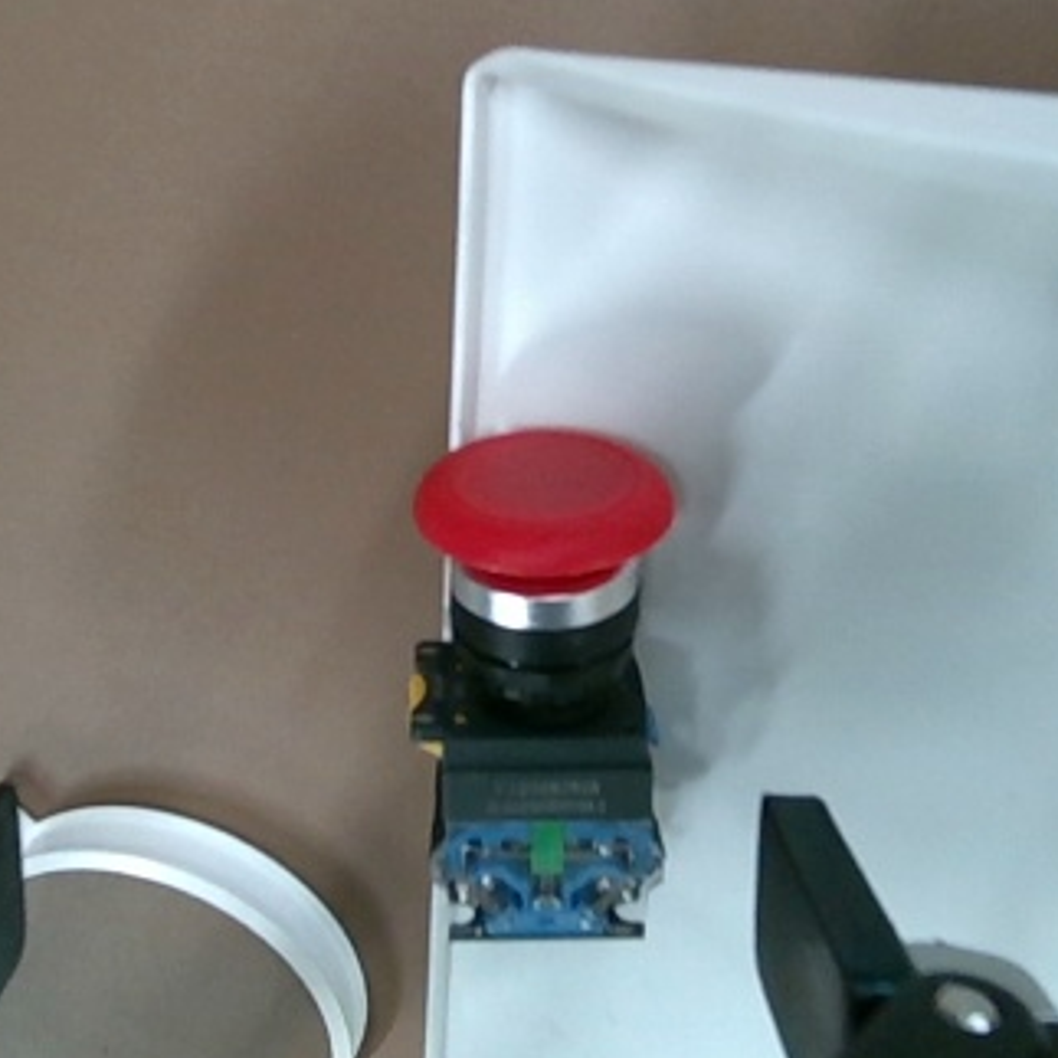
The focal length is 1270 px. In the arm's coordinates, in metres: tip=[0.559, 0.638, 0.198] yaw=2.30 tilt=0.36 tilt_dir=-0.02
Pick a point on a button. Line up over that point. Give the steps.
Button: at (542, 689)
Going straight down, the gripper lands at: (466, 668)
Offset right in the picture ≈ 0.012 m
Offset up in the picture ≈ -0.001 m
Picture right, in the arm's axes = (cos(yaw), sin(yaw)) = (cos(2.30), sin(2.30)) = (-0.666, 0.746)
Picture up, in the arm's axes = (-sin(yaw), cos(yaw)) = (-0.746, -0.666)
Move = offset right × picture right + offset up × picture up = 0.012 × (-0.666, 0.746) + (-0.001) × (-0.746, -0.666) = (-0.007, 0.010) m
Target = tip + move = (0.559, 0.638) + (-0.007, 0.010) = (0.552, 0.648) m
Length of the move = √((-0.007)² + 0.010²) = 0.012 m
Lined up before moving (within 0.02 m)? 0.012 < 0.02, so yes
